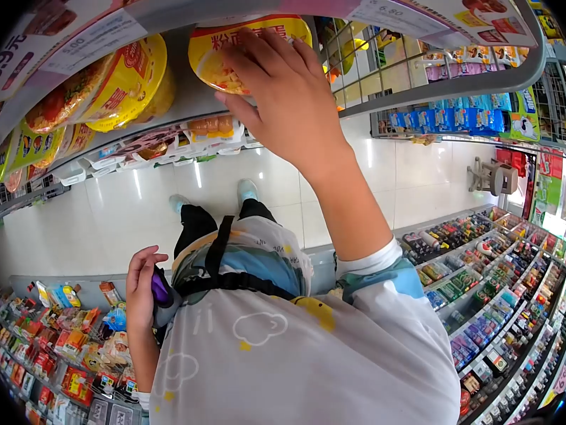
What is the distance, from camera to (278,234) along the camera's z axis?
1.662 ft

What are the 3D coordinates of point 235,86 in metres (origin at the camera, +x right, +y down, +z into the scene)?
(-0.054, -0.139, 0.207)

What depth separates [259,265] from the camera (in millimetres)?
378

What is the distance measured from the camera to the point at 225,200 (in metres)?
1.32

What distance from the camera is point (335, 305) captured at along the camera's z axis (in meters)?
0.28

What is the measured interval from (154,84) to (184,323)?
12.91 inches

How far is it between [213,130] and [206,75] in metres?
0.23

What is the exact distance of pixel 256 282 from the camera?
34.6 centimetres

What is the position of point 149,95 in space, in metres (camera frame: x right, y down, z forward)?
(-0.156, -0.136, 0.190)

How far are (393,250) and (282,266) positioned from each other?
0.20 m

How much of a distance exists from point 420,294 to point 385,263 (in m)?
0.08

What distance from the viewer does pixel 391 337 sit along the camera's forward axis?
0.651 ft

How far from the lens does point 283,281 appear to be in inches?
14.72

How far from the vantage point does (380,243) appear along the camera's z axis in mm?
274

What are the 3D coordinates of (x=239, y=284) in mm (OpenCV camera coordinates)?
(-70, 115, 330)

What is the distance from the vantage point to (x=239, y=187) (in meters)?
1.31

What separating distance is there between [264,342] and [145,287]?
0.21 meters

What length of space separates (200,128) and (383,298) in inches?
17.58
